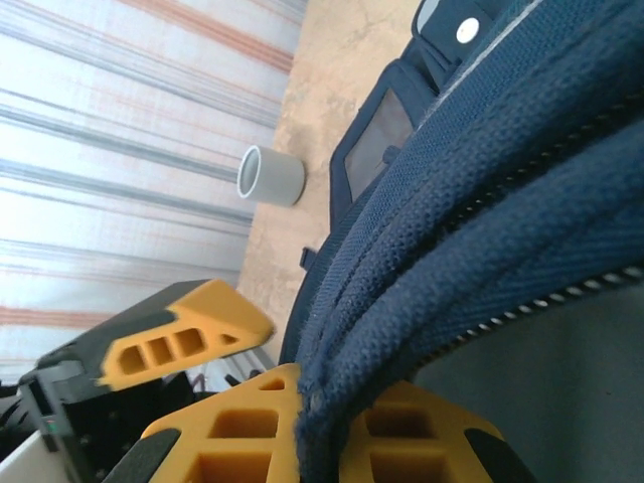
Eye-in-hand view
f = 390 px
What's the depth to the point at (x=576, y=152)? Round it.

About 5 cm.

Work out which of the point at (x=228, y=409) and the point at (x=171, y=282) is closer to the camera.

The point at (x=228, y=409).

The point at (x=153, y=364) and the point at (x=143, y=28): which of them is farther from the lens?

The point at (x=143, y=28).

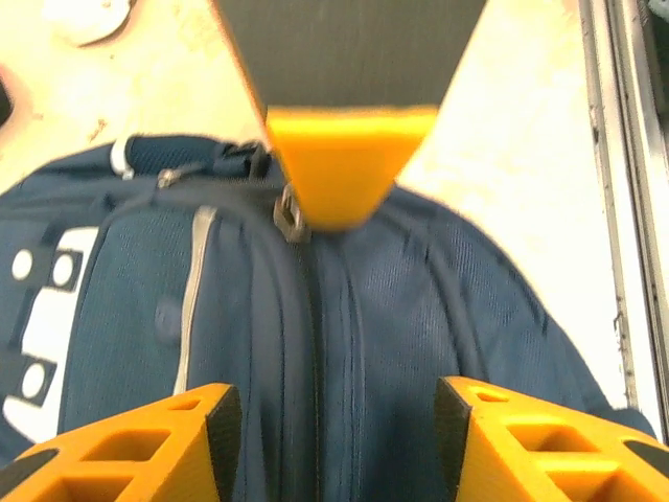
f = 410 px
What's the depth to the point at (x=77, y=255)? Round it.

About 23 cm.

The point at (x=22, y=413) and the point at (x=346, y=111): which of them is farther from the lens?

The point at (x=22, y=413).

